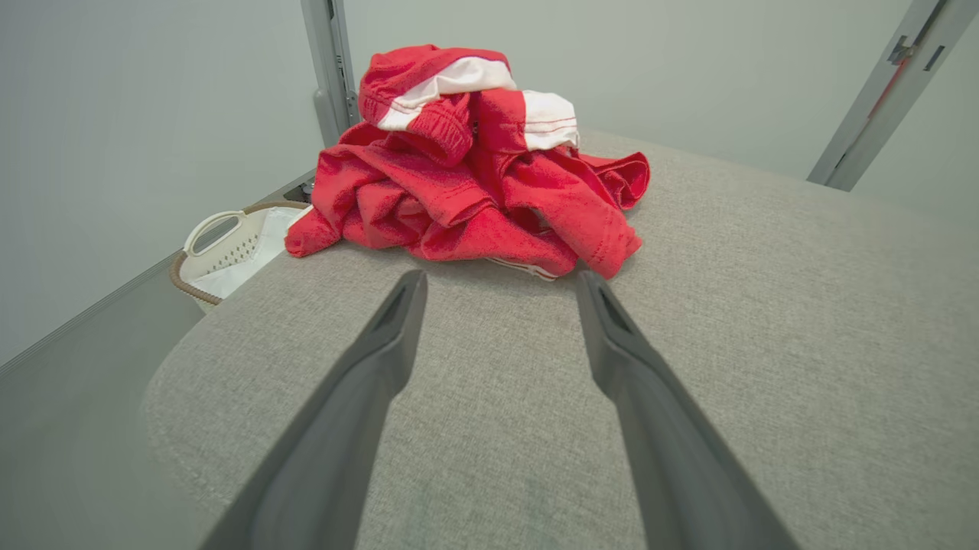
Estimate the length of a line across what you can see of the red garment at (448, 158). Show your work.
True size: about 24.3 cm
Edges: (330, 148), (648, 175)
Size in pixels = sqrt((648 - 330)^2 + (175 - 148)^2) = 319 px
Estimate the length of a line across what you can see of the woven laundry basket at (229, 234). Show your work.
True size: about 9.2 cm
Edges: (210, 216), (251, 254)
Size in pixels = sqrt((251 - 210)^2 + (254 - 216)^2) = 56 px
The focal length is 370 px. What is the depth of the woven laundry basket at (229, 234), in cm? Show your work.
Depth = focal length * true size / size in pixels = 370 * 9.2 / 56 = 60.8 cm
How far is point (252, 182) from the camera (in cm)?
73.8
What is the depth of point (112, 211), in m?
0.524
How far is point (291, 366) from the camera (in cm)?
19.5
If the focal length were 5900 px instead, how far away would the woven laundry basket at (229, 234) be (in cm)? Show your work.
Depth = focal length * true size / size in pixels = 5900 * 9.2 / 56 = 969.3 cm
